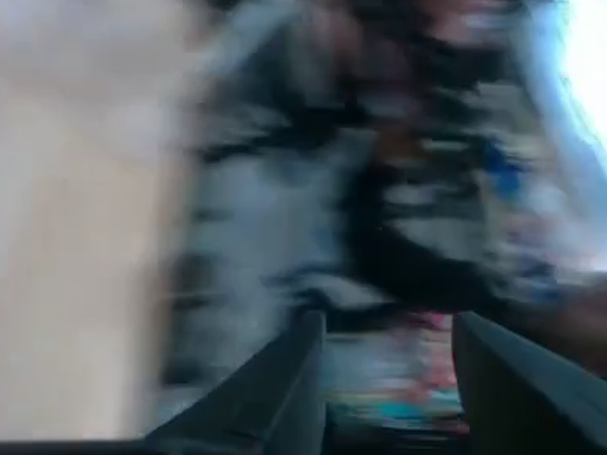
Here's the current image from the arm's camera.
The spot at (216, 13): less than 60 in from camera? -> Yes
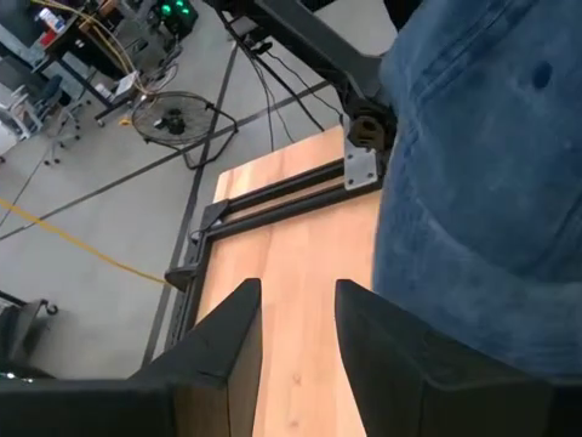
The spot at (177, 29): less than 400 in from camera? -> Yes
